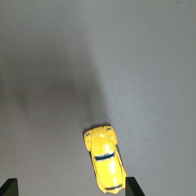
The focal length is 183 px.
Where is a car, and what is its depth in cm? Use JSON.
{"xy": [105, 160], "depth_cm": 24.8}
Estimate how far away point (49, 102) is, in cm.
28.4
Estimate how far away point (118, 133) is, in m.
0.287
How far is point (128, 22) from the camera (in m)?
0.264
